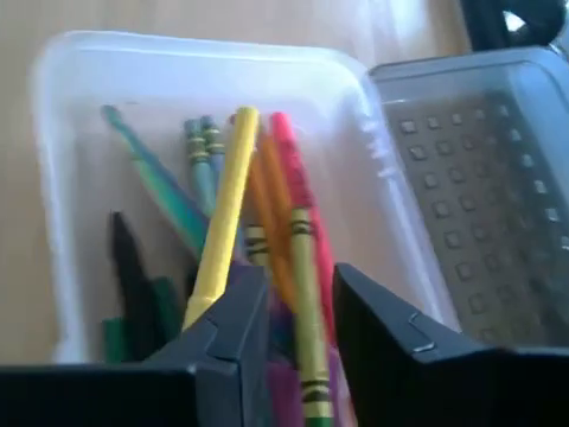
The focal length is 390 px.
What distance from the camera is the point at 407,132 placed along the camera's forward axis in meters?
0.22

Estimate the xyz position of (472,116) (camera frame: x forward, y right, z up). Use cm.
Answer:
(23.5, 11.1, 5.7)

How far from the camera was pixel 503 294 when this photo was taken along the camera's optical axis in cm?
19.9

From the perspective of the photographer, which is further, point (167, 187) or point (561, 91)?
point (561, 91)

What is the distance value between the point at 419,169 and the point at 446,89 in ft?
0.17

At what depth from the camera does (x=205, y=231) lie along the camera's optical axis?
14.6cm

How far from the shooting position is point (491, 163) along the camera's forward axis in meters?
0.23

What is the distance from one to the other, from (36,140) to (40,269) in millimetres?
49

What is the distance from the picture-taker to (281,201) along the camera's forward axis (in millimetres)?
165

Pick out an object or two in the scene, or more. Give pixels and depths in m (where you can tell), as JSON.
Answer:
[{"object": "black pen", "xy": [126, 267], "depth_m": 0.136}, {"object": "pink-red marker", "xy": [292, 164], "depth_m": 0.174}, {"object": "orange pencil", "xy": [279, 218], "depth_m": 0.162}, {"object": "yellow pencil", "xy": [227, 202]}, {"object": "supply box", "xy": [208, 53], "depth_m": 0.163}]

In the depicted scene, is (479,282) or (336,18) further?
(336,18)

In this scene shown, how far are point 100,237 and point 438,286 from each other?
0.15 metres

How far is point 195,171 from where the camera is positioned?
0.16 metres

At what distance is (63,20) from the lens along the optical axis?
0.522ft

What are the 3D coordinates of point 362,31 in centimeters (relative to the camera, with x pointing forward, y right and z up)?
(24.8, 4.9, 11.6)

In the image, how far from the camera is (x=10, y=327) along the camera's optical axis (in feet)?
0.38

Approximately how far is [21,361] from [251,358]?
9.2 cm

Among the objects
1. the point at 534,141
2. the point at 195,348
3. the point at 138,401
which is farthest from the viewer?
the point at 534,141
